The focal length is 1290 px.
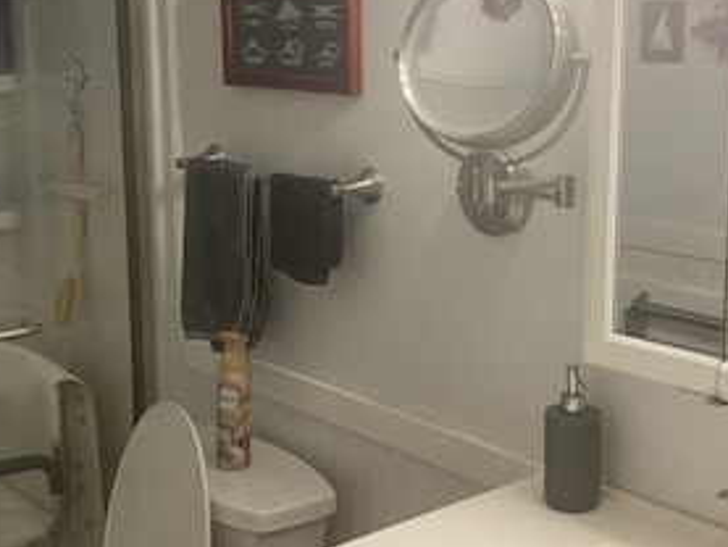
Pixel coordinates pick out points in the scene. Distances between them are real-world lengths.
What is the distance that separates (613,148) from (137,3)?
1256 mm

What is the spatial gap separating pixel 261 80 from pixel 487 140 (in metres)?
0.60

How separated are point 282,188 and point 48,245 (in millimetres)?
741

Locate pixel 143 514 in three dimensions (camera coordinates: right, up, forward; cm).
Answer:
(-37, -40, 217)

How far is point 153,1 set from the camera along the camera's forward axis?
97.0 inches

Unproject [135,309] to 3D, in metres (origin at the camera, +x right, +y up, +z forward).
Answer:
(-0.46, -0.07, 2.60)

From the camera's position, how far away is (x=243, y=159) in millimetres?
2301

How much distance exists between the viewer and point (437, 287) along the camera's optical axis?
1.93m

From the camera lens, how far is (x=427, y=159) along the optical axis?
1.91 m

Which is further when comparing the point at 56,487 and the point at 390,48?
the point at 56,487

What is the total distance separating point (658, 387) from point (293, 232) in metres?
0.70

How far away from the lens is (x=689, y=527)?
1593 mm

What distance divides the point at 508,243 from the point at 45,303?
121cm

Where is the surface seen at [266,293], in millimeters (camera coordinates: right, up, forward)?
(-169, -34, 2249)

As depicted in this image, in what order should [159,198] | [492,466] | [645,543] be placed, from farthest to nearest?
[159,198]
[492,466]
[645,543]

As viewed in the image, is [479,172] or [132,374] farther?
[132,374]

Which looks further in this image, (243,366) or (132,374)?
(132,374)

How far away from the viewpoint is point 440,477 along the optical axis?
198cm

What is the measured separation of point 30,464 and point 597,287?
1.50m

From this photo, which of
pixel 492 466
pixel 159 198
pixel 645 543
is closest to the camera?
pixel 645 543

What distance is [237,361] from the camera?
6.98 feet

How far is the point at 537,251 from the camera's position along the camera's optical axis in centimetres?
175

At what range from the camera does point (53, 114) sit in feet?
8.44
